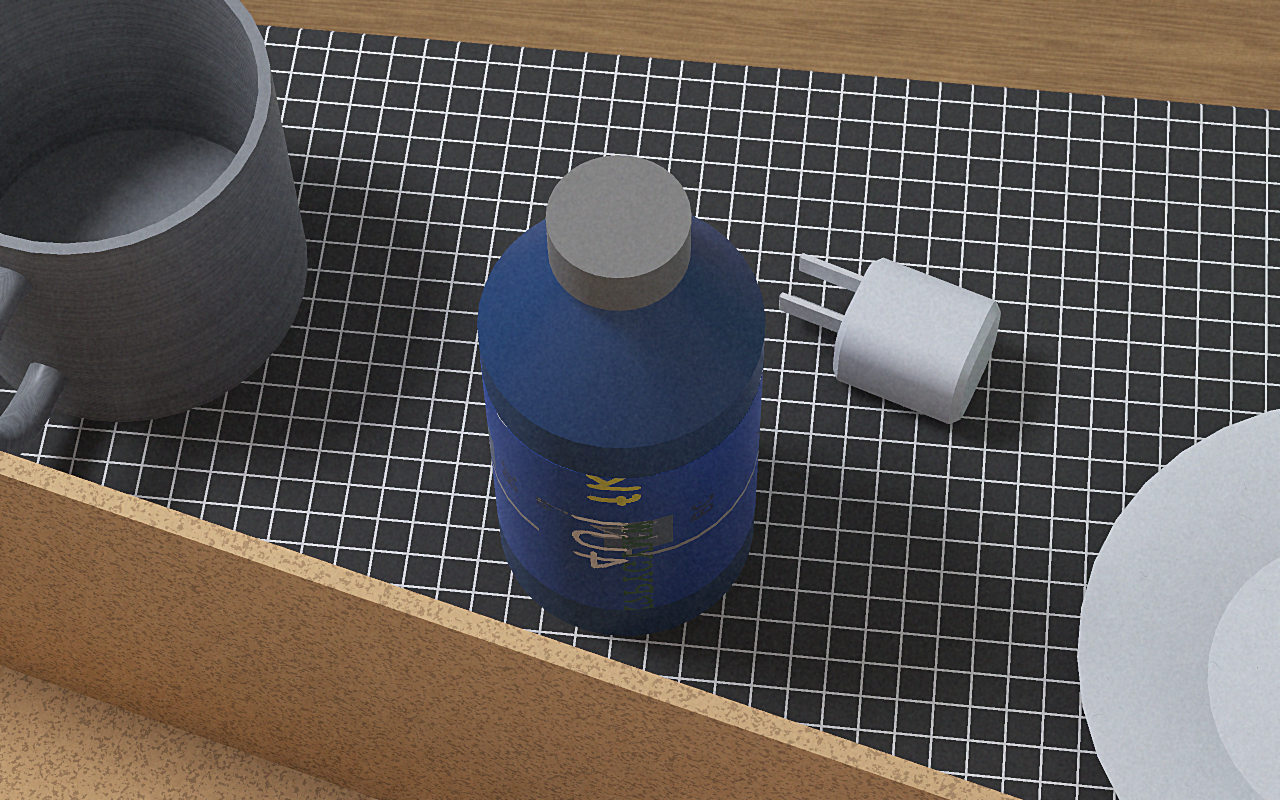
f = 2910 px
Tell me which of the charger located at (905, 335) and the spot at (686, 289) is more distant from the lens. The charger located at (905, 335)
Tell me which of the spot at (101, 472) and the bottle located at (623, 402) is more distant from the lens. The spot at (101, 472)
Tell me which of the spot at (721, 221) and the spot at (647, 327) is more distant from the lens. The spot at (721, 221)
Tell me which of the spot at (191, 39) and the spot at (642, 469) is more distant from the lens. The spot at (191, 39)
